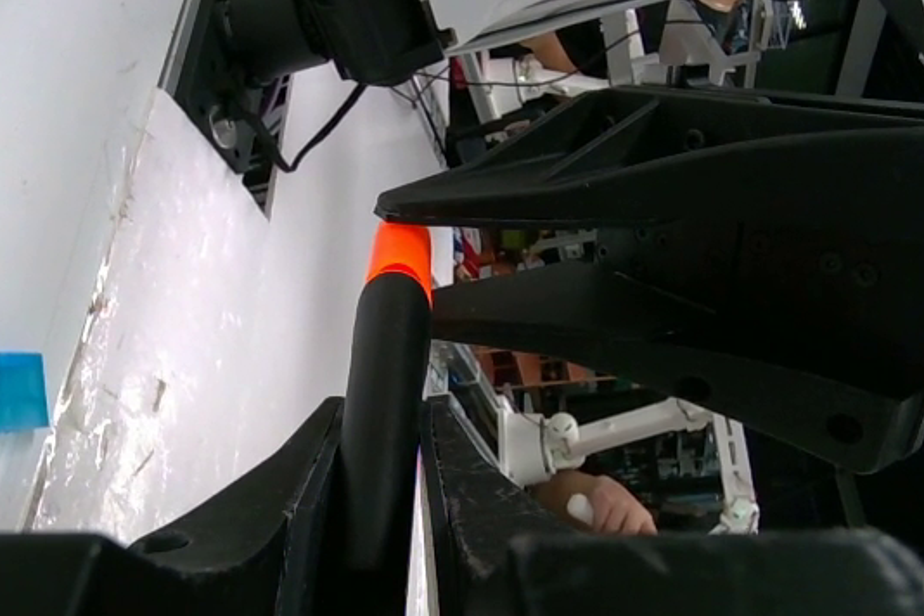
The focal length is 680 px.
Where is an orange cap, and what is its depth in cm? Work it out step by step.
Pixel: (400, 246)
Edges: (373, 255), (429, 265)
Apparent size = sqrt((429 - 373)^2 + (265 - 255)^2) = 57 px
True size: about 1.3 cm
Distance from the camera = focal length * true size / apparent size = 680 * 1.3 / 57 = 15.5 cm
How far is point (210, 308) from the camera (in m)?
0.410
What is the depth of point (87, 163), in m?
0.328
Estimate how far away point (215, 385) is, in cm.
40.3
